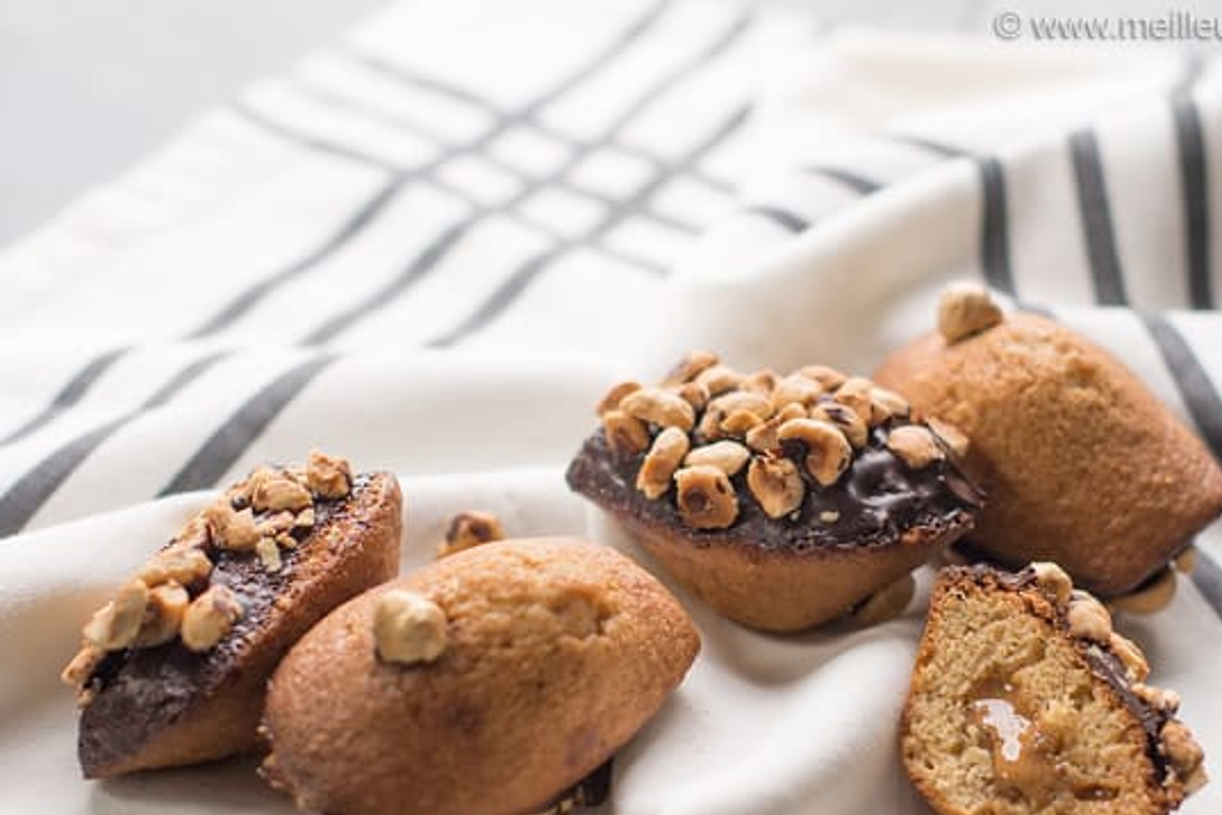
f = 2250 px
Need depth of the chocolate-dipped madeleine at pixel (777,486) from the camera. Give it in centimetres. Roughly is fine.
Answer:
40 cm
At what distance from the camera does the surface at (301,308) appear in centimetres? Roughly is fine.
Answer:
54 cm
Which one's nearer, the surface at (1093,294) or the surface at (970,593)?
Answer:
the surface at (970,593)
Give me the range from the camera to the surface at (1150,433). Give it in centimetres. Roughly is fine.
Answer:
43 cm
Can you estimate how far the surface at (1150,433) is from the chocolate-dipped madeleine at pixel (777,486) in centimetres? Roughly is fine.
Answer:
8 cm
